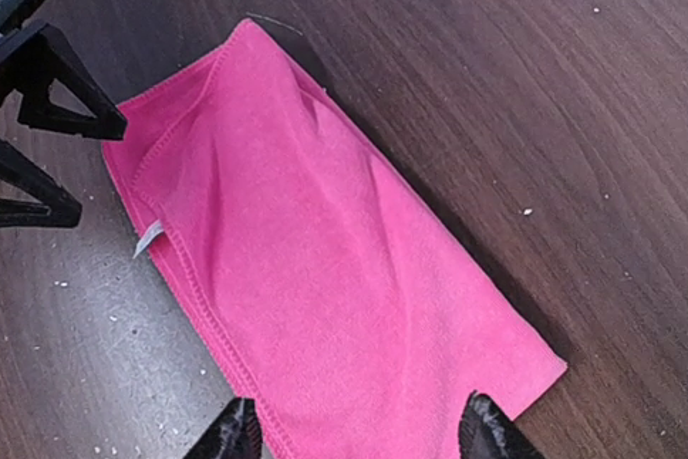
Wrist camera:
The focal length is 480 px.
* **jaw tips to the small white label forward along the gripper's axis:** 7.0 inches.
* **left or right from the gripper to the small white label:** Left.
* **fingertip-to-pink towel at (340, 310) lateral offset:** Left by 0.3 inches.
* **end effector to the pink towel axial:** 5.2 inches.
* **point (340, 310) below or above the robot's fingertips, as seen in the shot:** Above.
